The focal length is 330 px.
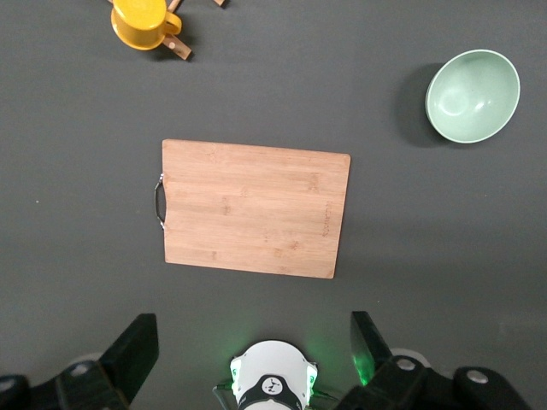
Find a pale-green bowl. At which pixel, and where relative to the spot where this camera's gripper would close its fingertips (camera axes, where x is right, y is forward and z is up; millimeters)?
(473, 94), offset (331, 368, 248)

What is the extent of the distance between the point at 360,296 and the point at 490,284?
250 millimetres

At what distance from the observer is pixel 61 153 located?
0.605 meters

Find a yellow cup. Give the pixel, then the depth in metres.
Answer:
[145, 21], 0.446 metres

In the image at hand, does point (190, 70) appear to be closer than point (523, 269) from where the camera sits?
Yes

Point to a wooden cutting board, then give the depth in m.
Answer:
(255, 207), 0.604 m

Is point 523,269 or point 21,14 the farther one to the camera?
point 523,269

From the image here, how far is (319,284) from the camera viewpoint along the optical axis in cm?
65.2

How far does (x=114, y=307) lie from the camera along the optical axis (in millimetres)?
690

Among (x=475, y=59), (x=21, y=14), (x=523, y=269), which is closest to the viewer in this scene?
(x=475, y=59)

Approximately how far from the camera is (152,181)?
0.612 meters

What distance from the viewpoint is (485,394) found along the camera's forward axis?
8.9cm

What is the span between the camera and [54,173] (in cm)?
61.7

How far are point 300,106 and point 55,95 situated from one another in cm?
42.9

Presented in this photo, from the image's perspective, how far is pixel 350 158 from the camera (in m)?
0.582

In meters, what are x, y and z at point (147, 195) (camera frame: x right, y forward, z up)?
(-0.241, 0.619, 0.025)

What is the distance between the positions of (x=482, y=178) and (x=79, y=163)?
28.70 inches

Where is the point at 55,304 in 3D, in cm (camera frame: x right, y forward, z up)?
(-46.6, 69.5, -20.3)

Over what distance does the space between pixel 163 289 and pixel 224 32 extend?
496 mm

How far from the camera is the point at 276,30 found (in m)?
0.533
